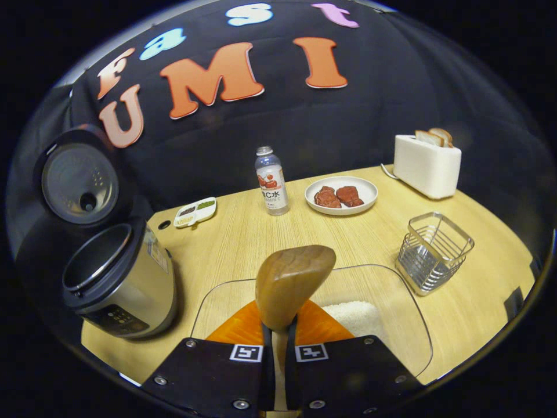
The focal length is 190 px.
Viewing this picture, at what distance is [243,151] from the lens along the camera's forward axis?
650mm

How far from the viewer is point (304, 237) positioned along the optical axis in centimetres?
37.8

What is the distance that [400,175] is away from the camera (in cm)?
49.1

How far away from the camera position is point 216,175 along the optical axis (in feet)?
2.297

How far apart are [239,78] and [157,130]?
0.385 meters

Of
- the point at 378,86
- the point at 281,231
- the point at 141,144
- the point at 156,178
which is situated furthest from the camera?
the point at 156,178

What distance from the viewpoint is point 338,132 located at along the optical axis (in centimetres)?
61.8

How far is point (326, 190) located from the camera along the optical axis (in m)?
0.508

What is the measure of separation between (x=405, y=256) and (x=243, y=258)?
11.61 inches

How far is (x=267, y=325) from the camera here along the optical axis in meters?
0.087

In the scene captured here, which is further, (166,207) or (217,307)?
(166,207)

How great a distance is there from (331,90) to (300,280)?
0.706 meters

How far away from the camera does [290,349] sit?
6.3 centimetres

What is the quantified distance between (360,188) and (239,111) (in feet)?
1.604

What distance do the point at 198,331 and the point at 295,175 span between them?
0.651 metres

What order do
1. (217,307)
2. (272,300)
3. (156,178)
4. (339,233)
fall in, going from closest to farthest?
(272,300) < (217,307) < (339,233) < (156,178)

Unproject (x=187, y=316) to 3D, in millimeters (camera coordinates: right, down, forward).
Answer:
(-154, 204, 239)

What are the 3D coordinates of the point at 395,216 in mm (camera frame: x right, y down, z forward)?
(268, 17, 366)

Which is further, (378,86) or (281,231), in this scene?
(378,86)

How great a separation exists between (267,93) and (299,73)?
144mm

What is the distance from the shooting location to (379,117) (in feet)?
1.885

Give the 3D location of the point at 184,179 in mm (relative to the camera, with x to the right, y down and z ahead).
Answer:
(-392, -140, 700)

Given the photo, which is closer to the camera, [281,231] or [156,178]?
[281,231]
